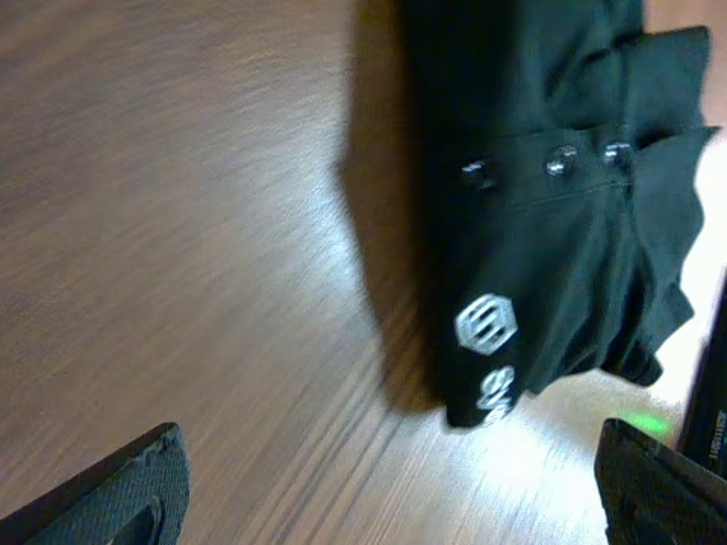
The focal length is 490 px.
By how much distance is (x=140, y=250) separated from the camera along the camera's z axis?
5.75 inches

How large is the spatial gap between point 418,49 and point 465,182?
0.200ft

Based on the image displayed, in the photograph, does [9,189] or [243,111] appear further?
[243,111]

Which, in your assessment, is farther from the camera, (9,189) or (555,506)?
(555,506)

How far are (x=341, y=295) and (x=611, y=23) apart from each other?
0.586 ft

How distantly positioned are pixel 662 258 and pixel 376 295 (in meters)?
0.158

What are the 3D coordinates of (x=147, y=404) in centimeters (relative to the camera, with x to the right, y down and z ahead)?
(-6.3, 3.9, 14.8)

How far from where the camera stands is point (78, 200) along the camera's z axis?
137 millimetres

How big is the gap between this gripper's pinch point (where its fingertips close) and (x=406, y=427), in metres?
0.119

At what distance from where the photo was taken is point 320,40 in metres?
0.181

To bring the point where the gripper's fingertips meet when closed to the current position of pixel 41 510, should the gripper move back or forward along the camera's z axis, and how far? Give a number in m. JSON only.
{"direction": "back", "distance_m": 0.030}

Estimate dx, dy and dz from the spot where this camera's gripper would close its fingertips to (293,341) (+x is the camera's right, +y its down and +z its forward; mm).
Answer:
(-30, -10, 81)

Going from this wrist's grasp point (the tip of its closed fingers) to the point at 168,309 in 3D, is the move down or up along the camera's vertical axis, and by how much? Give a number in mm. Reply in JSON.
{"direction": "up", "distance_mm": 23}

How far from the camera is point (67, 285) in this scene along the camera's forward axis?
5.33 inches

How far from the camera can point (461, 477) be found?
0.231 meters

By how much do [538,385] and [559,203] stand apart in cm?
8.1

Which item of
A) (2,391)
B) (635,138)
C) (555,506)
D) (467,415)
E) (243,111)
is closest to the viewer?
(2,391)

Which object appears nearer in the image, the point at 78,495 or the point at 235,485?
the point at 78,495

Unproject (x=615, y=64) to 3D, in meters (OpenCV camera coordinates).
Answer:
(0.114, -0.094, 0.213)

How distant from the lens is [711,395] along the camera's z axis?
16.63 inches

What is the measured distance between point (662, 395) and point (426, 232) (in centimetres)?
29.1

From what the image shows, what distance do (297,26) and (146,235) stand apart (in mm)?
90

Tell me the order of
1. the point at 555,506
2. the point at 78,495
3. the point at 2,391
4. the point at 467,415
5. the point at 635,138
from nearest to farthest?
the point at 78,495, the point at 2,391, the point at 467,415, the point at 635,138, the point at 555,506

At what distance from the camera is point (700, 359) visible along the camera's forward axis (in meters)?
0.429

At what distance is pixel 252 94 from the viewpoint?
165 mm

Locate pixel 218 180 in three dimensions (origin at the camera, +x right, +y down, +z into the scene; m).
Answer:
(-0.046, -0.029, 0.159)

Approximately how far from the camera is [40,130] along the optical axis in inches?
5.17
